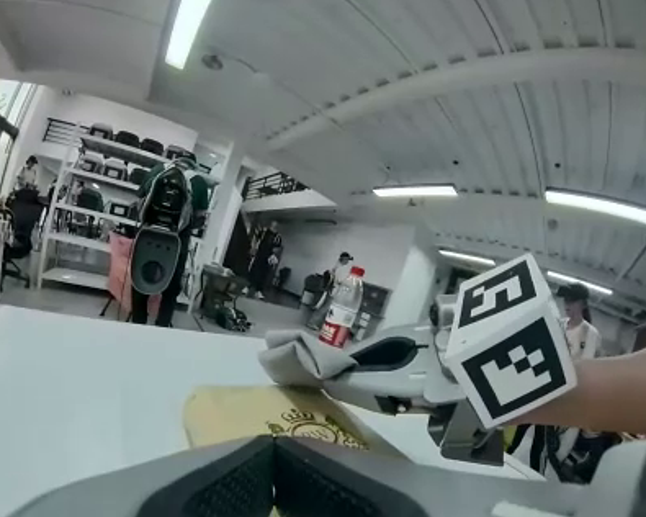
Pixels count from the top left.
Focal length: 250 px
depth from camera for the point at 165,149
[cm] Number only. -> 285
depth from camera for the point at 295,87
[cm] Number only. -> 266
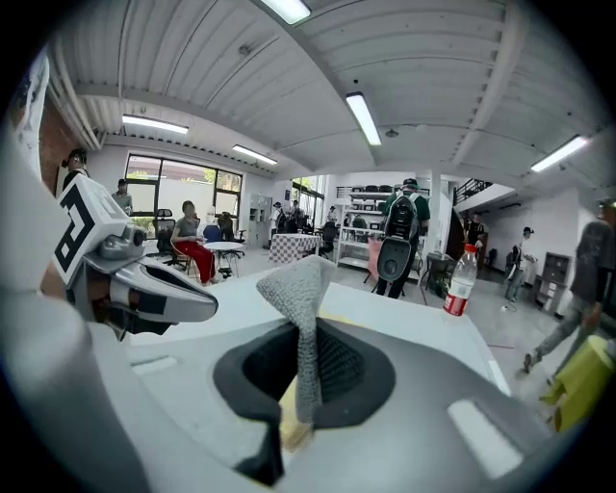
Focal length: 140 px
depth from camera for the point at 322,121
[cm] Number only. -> 216
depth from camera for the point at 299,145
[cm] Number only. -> 310
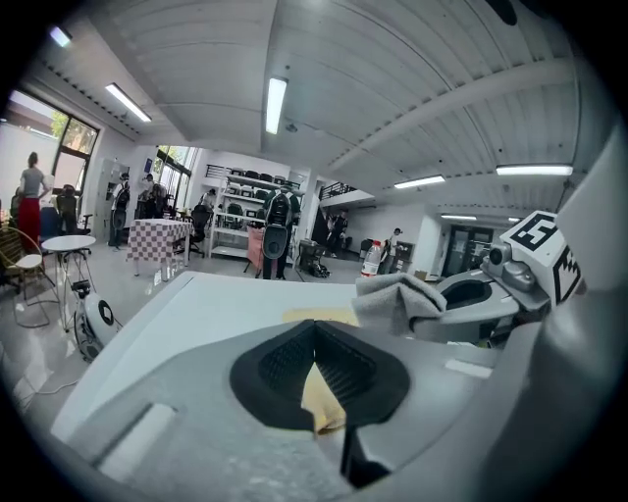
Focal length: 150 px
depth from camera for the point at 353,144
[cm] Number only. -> 270
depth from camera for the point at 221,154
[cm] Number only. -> 506
